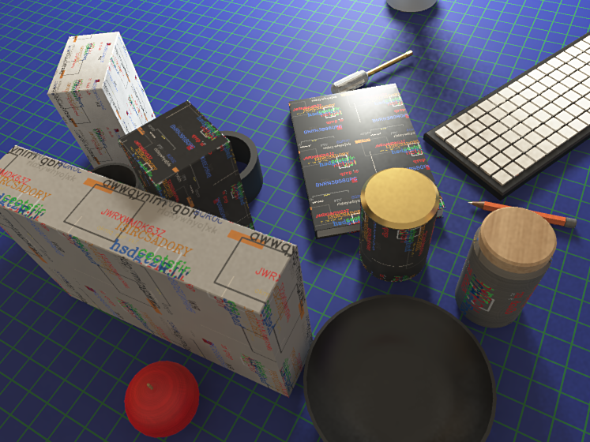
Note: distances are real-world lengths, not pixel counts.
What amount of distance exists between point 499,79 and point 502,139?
0.445 feet

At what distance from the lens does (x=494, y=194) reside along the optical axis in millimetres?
595

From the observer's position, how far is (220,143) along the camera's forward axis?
0.41 metres

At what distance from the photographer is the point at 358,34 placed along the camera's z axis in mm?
803

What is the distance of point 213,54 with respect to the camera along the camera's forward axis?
80.7 cm

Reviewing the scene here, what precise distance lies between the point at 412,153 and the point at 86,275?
0.40 metres

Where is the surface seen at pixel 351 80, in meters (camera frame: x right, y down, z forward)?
(0.080, -0.200, 0.713)

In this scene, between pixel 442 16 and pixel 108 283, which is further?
pixel 442 16

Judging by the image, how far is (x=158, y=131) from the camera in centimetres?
42.3

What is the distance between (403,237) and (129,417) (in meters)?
0.29

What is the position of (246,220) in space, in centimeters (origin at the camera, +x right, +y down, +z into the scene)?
(-4.7, 0.0, 49.4)

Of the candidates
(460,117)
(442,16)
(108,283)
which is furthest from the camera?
(442,16)

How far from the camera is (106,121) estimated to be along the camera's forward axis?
578mm

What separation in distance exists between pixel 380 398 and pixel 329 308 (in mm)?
106

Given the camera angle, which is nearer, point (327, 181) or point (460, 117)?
point (327, 181)

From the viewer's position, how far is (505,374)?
0.48 meters

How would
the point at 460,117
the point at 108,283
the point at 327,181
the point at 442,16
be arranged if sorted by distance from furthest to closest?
1. the point at 442,16
2. the point at 460,117
3. the point at 327,181
4. the point at 108,283

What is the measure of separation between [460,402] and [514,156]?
30.8 centimetres

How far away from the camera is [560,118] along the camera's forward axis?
63.8 cm

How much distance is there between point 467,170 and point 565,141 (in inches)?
4.97

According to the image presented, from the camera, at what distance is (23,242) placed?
471 millimetres

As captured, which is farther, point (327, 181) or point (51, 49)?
point (51, 49)

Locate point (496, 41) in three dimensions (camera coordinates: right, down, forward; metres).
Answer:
(0.305, -0.272, 0.762)
